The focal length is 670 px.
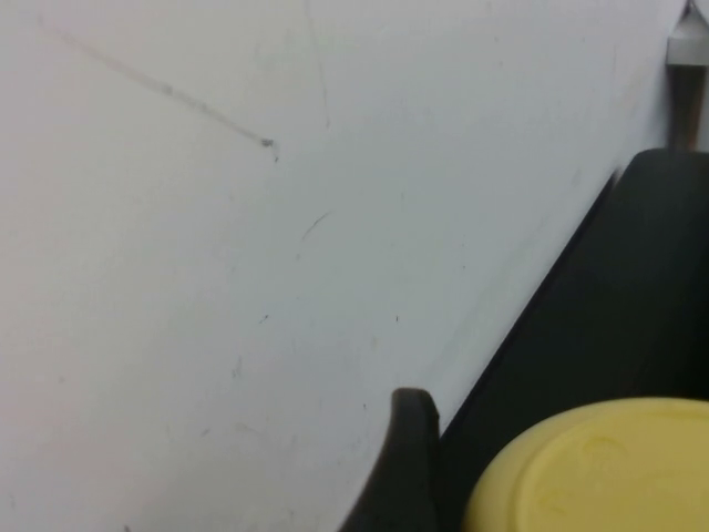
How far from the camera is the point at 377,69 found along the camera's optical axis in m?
0.275

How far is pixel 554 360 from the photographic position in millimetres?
509

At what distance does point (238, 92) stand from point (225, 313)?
0.076 m

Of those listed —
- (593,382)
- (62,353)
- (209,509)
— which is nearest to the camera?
(62,353)

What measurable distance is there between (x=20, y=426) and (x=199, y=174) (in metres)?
0.088

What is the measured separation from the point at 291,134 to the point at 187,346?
0.272 feet

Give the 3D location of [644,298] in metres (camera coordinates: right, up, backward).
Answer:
(0.226, -0.021, -0.534)

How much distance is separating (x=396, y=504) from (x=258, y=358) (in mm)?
188

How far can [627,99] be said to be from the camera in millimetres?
606

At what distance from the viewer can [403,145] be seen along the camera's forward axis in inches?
12.17

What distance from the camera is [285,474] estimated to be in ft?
0.987

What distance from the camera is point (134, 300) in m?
0.205

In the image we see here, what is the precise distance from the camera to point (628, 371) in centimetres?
50.1

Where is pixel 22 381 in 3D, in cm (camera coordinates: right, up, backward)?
(-9.0, -3.0, -18.4)

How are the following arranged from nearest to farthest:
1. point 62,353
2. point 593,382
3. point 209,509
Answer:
1. point 62,353
2. point 209,509
3. point 593,382

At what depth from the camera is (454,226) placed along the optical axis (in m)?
0.382

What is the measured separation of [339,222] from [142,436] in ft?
0.377

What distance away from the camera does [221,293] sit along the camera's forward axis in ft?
0.770

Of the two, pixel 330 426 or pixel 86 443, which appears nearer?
pixel 86 443

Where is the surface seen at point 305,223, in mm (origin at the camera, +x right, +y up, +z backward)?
(-20, 19, -263)

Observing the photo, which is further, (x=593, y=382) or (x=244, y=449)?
(x=593, y=382)

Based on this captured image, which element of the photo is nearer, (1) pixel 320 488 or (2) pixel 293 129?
(2) pixel 293 129

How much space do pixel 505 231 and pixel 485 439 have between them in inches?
5.67
